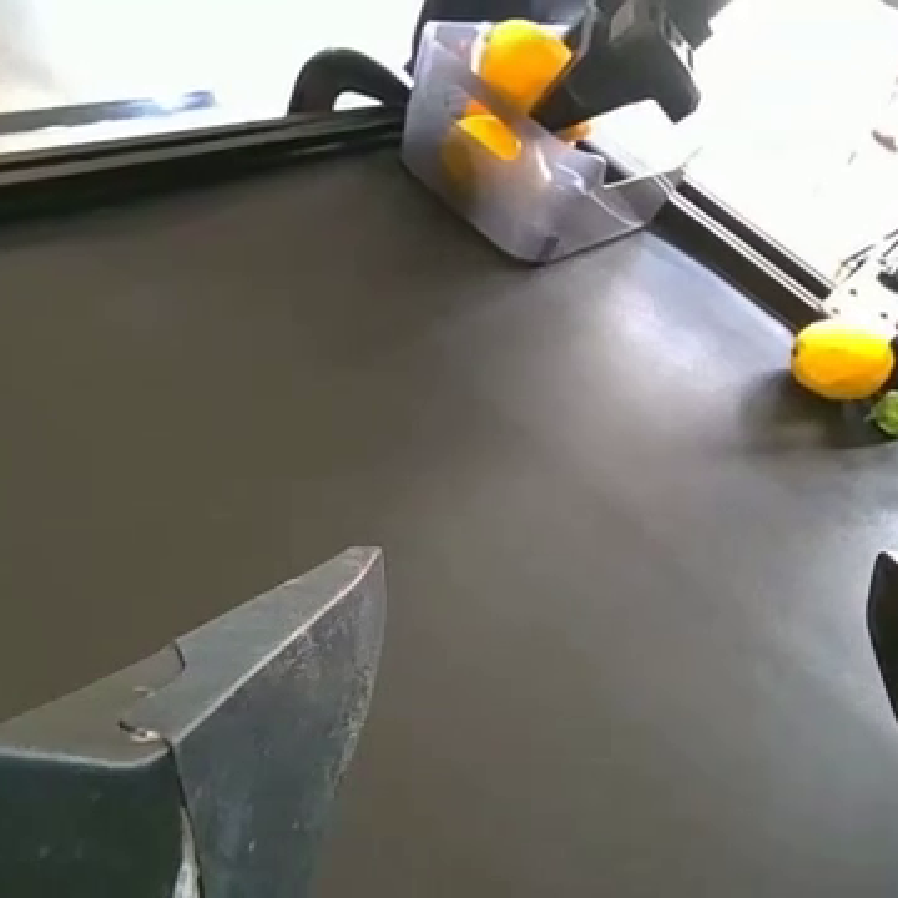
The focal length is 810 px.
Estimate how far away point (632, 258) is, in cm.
56.4
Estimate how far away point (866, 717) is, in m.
0.358
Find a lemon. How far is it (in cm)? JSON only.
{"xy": [844, 360], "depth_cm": 52.0}
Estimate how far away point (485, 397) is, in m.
0.395
